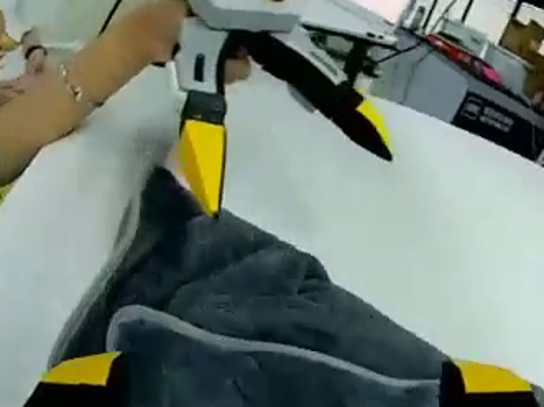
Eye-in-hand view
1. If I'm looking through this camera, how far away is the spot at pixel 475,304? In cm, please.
27.4 cm.
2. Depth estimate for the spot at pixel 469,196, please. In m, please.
0.437 m.
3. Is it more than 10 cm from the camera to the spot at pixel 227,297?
Yes.
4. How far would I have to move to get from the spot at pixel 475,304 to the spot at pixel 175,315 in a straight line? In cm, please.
26.4 cm.
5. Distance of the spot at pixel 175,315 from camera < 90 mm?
No.
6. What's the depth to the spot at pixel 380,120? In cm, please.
25.3 cm.
